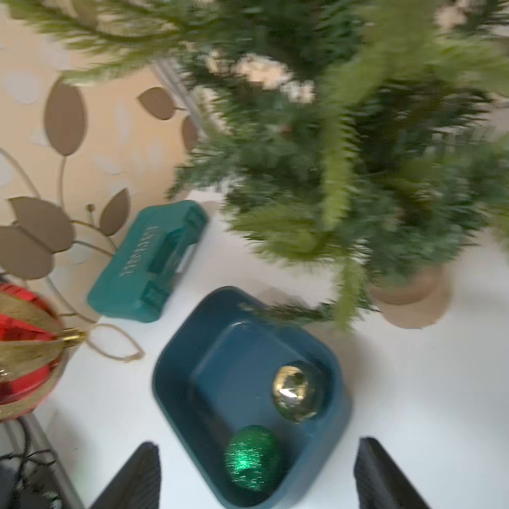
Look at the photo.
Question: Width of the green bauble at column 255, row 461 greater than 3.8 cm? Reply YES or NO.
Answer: YES

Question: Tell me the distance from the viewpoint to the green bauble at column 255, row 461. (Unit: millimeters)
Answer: 337 mm

